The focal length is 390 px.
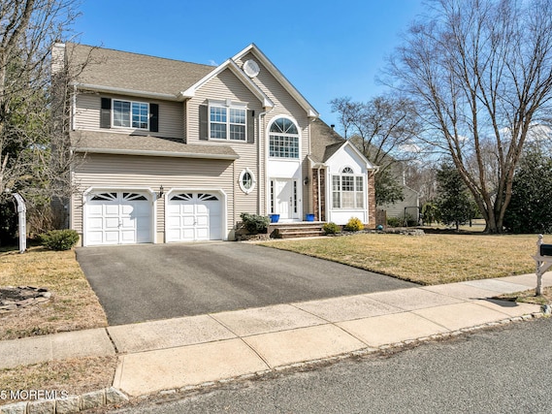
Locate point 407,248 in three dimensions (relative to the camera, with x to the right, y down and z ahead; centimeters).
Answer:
(494, 156, 1460)

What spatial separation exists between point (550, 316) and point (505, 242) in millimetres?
12413

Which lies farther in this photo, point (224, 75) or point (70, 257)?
point (224, 75)

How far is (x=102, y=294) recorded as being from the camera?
789 cm

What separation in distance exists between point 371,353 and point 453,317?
7.33 feet

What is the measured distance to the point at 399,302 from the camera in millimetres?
7276

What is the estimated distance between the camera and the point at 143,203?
17097 mm

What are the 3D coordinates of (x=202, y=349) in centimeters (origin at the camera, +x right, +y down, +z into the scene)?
(-94, 181, 499)

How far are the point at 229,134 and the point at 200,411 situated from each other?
54.7 ft

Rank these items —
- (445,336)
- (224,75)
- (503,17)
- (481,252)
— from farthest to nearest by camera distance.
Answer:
(503,17) > (224,75) > (481,252) > (445,336)

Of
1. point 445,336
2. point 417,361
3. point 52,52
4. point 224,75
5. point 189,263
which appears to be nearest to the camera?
point 417,361

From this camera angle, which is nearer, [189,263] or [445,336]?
[445,336]

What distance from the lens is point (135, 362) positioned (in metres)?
4.57

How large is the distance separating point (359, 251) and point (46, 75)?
10368 millimetres

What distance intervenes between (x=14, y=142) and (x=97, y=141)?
9.19 meters

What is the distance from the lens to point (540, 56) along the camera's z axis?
22.9 m

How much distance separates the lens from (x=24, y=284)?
8389 millimetres

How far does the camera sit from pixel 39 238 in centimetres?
1561

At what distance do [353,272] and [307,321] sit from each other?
4314 millimetres

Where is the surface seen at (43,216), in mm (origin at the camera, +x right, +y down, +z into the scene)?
(-9504, 393, 16092)

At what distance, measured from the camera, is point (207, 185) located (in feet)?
59.6

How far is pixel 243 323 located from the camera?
6.06 meters

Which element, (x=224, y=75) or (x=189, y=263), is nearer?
(x=189, y=263)
